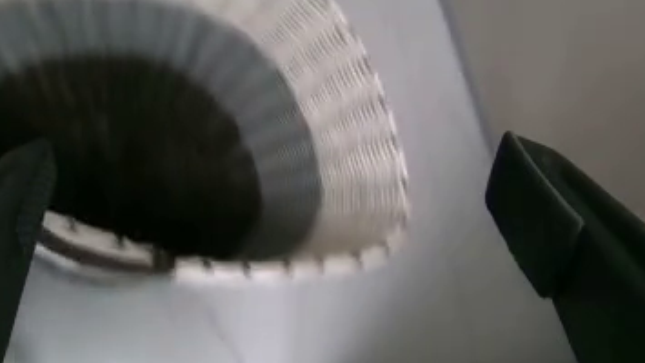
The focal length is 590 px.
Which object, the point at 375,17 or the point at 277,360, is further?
the point at 375,17

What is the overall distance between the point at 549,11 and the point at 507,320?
603 mm

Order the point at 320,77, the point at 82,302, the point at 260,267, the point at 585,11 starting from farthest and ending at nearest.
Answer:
the point at 585,11 → the point at 82,302 → the point at 320,77 → the point at 260,267

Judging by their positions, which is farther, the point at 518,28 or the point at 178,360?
the point at 518,28

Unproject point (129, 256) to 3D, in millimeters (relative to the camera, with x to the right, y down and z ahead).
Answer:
(-155, 61, 454)

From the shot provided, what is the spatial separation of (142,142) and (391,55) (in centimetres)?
58.1

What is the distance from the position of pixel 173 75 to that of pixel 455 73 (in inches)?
27.36

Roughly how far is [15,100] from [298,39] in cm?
40.5

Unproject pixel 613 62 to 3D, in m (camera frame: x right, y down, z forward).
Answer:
(0.479, -0.201, 1.062)

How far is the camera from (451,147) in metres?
1.269

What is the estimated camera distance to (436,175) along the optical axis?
1241mm

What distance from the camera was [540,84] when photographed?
3.852 feet

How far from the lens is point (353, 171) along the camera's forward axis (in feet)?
2.204

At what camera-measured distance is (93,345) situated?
2.803 ft

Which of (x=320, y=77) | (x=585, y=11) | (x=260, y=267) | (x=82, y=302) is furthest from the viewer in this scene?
(x=585, y=11)

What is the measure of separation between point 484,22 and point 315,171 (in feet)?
2.264

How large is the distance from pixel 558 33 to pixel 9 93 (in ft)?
3.089

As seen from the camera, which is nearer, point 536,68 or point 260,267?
point 260,267

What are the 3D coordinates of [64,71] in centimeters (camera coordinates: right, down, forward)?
(-36.6, -15.6, 78.3)

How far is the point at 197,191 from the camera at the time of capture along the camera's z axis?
2.917ft

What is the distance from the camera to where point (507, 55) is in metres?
1.221

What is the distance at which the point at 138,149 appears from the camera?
90.6 centimetres

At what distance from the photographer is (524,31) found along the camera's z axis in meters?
1.185
